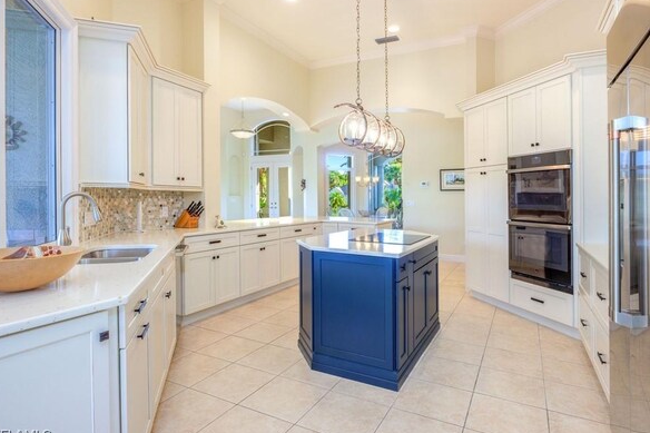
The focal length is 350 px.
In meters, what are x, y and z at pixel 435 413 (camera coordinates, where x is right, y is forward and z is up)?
(0.66, 2.09, -1.17)

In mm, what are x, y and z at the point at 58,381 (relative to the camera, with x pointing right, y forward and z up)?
(-870, 1168, -538)

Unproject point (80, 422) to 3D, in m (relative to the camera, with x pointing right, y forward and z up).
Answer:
(-0.83, 1.22, -0.70)

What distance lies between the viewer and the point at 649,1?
45.3 inches

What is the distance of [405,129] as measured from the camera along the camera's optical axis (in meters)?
7.41

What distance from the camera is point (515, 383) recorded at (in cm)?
242

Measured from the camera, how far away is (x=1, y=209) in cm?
184

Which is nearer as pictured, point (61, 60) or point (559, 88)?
point (61, 60)

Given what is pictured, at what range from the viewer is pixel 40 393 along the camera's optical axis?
44.4 inches

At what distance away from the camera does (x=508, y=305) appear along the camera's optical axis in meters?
3.94

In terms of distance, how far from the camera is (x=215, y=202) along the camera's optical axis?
4227 mm

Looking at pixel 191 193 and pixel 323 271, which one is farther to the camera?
pixel 191 193

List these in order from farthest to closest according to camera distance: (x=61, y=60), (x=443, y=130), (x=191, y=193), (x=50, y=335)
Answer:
1. (x=443, y=130)
2. (x=191, y=193)
3. (x=61, y=60)
4. (x=50, y=335)

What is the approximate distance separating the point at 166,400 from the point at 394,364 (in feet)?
4.86

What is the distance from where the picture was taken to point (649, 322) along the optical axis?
118 centimetres

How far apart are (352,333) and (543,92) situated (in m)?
2.99

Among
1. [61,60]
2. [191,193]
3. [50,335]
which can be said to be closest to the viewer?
[50,335]

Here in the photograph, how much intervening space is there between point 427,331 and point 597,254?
4.54 feet

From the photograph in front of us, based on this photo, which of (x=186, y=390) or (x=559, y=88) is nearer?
(x=186, y=390)

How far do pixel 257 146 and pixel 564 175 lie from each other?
8.03 m

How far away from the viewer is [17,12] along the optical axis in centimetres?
203

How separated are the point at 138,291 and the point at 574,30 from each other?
193 inches

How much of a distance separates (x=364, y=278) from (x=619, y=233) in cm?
145
